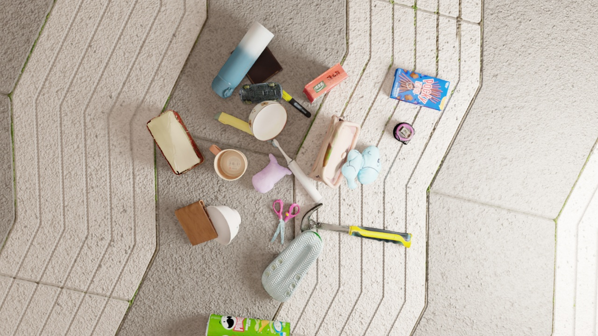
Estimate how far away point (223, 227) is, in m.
1.156
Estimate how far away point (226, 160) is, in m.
1.123
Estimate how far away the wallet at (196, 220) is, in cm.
119.2
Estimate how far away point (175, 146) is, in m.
1.129
